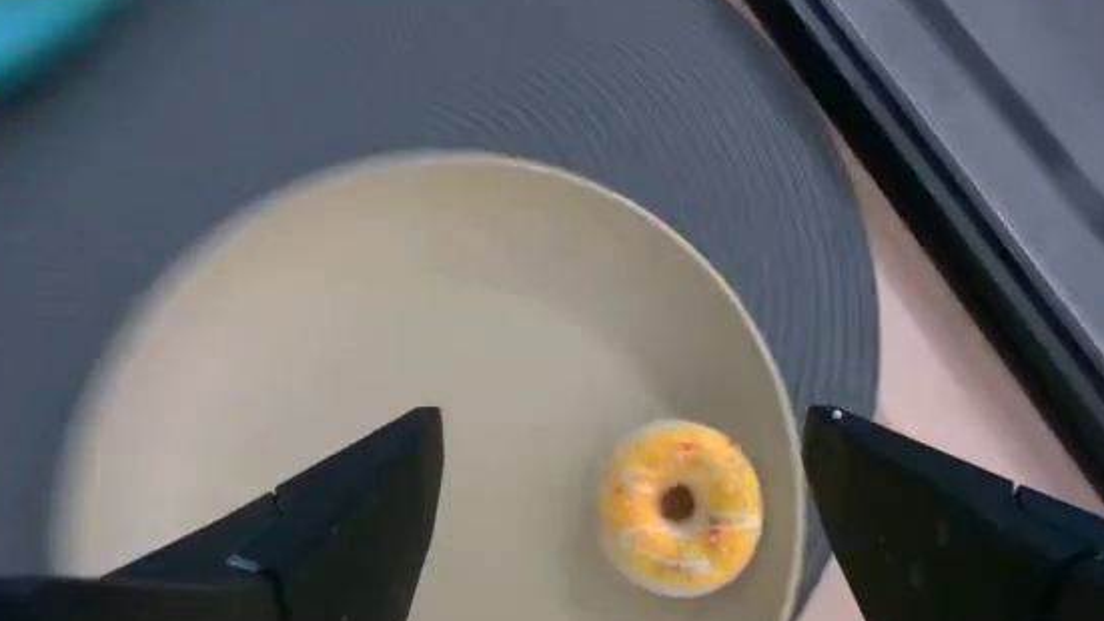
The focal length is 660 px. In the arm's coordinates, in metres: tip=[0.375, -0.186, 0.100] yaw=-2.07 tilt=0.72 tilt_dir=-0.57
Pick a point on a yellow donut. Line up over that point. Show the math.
Yellow donut: pixel (682, 503)
Going straight down, the gripper lands at: (589, 504)
Gap right in the picture: about 0.026 m
Gap up in the picture: about -0.002 m
Picture right, in the arm's axes = (cos(yaw), sin(yaw)) = (cos(-2.07), sin(-2.07)) = (-0.479, -0.878)
Picture up, in the arm's axes = (-sin(yaw), cos(yaw)) = (0.878, -0.479)
Move = gap right * picture right + gap up * picture up = 0.026 * (-0.479, -0.878) + (-0.002) * (0.878, -0.479) = (-0.014, -0.022) m
New position = tip + move = (0.375, -0.186) + (-0.014, -0.022) = (0.361, -0.208) m
Distance to move = sqrt((-0.014)^2 + (-0.022)^2) = 0.026 m
Lined up before the move (within 0.02 m)? 0.026 >= 0.02, so no
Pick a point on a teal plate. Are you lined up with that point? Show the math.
Teal plate: pixel (13, 17)
Going straight down, the gripper lands at: (589, 504)
Gap right in the picture: about -0.208 m
Gap up in the picture: about 0.164 m
Picture right, in the arm's axes = (cos(yaw), sin(yaw)) = (cos(-2.07), sin(-2.07)) = (-0.479, -0.878)
Picture up, in the arm's axes = (-sin(yaw), cos(yaw)) = (0.878, -0.479)
Move = gap right * picture right + gap up * picture up = -0.208 * (-0.479, -0.878) + 0.164 * (0.878, -0.479) = (0.244, 0.104) m
New position = tip + move = (0.375, -0.186) + (0.244, 0.104) = (0.619, -0.082) m
Distance to move = sqrt(0.244^2 + 0.104^2) = 0.265 m
Lined up (within 0.02 m)? 0.265 >= 0.02, so no
